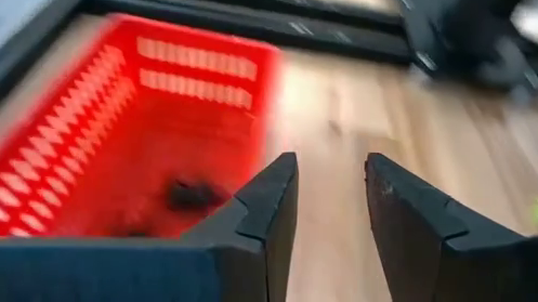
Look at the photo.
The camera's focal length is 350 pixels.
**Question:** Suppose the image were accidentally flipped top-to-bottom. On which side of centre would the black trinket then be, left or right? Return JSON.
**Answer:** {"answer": "left"}

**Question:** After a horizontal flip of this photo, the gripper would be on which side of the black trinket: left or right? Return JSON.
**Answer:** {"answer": "left"}

